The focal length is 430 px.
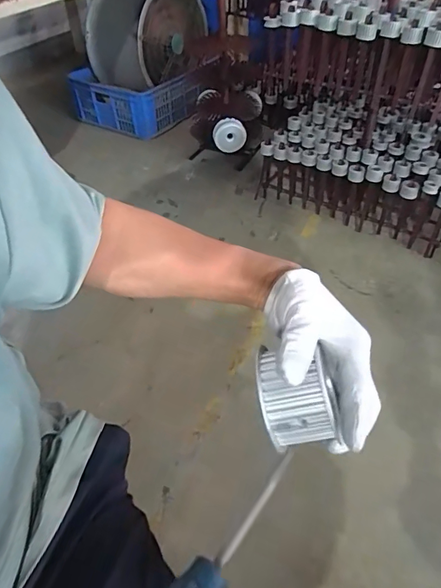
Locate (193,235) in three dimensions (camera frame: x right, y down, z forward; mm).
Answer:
(-26, -59, 419)

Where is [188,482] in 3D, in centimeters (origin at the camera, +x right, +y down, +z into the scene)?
(-5.2, 29.6, 74.9)

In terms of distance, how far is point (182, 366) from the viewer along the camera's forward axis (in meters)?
0.918

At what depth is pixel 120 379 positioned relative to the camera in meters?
0.883

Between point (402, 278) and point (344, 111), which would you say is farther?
point (344, 111)

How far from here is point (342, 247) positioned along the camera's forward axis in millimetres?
1110

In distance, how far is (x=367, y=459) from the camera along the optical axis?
0.766 m

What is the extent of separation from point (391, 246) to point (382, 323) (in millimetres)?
235

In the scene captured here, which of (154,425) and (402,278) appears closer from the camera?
(154,425)

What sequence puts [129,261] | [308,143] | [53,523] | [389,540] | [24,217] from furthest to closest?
[308,143]
[389,540]
[129,261]
[53,523]
[24,217]

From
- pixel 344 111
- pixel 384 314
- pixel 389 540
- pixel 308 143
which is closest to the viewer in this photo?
pixel 389 540

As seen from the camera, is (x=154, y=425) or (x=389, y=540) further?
(x=154, y=425)

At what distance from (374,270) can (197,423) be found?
555 millimetres

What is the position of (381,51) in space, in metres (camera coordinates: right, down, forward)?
(0.344, -0.522, 0.857)

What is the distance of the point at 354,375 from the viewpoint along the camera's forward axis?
345mm

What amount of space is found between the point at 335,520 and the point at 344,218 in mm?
726

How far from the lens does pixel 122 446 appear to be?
1.481ft

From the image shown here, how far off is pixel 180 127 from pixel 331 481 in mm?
1180

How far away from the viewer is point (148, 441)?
0.793 meters

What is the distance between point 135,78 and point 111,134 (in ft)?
0.750

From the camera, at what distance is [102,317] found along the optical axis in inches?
38.77

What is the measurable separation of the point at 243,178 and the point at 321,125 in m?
0.298

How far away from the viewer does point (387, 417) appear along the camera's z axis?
81.5 centimetres
